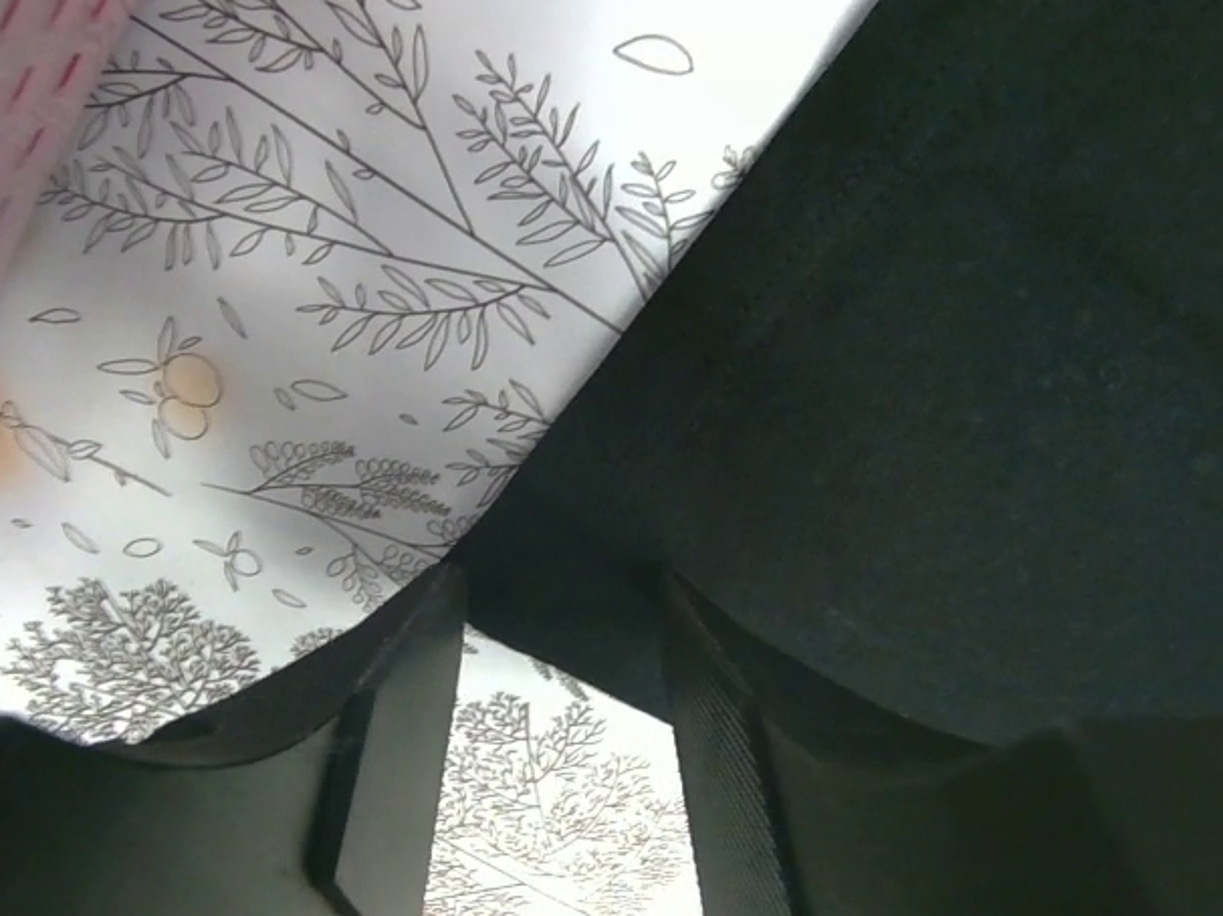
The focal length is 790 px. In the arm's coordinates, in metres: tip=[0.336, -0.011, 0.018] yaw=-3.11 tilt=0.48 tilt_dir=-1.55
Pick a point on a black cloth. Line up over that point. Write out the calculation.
Black cloth: pixel (911, 412)
Where the gripper would land: (554, 580)
Gap right in the image ≈ 0.061 m
Gap up in the image ≈ 0.035 m
Image right, in the arm's axes = (cos(yaw), sin(yaw)) = (cos(-3.11), sin(-3.11)) = (-1.000, -0.032)
Image up, in the arm's axes = (-sin(yaw), cos(yaw)) = (0.032, -1.000)
Move = gap right · image right + gap up · image up = 0.061 · (-1.000, -0.032) + 0.035 · (0.032, -1.000) = (-0.060, -0.037) m
Goal = tip + move = (0.336, -0.011) + (-0.060, -0.037) = (0.276, -0.048) m
Distance to move = √((-0.060)² + (-0.037)²) = 0.070 m
Already lined up (within 0.02 m)? 0.070 ≥ 0.02, so no
